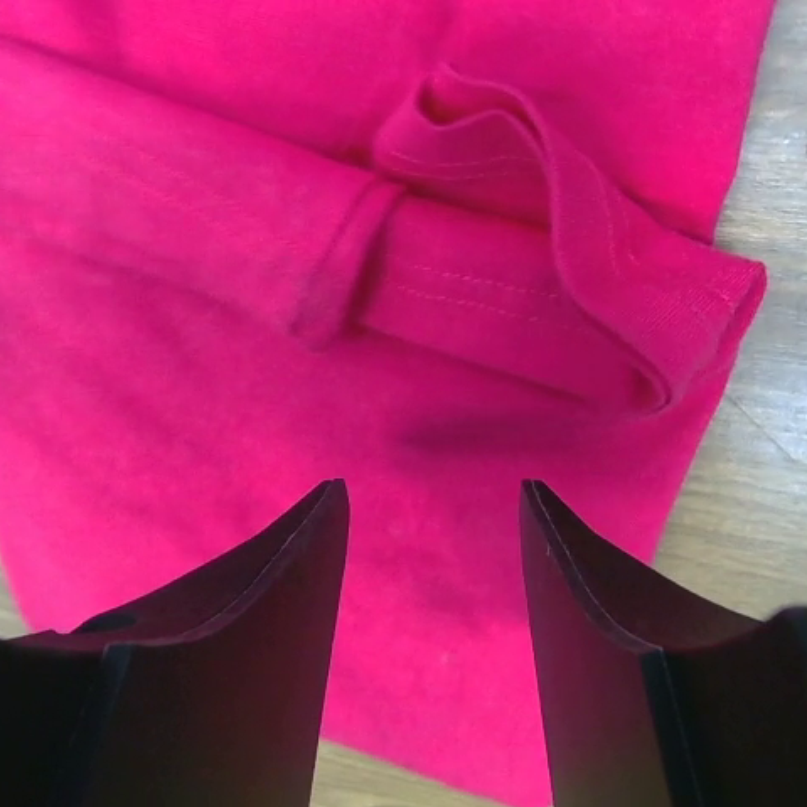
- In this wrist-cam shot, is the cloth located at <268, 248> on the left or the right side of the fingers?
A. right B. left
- B. left
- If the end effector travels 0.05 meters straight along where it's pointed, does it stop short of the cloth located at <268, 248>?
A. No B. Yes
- A. No
